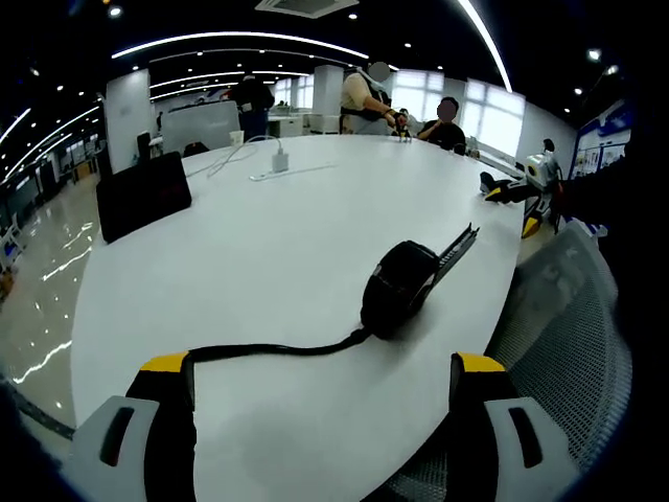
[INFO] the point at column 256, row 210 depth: 401 millimetres
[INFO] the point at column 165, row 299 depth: 217 millimetres
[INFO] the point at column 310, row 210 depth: 411 millimetres
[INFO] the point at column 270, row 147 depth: 889 millimetres
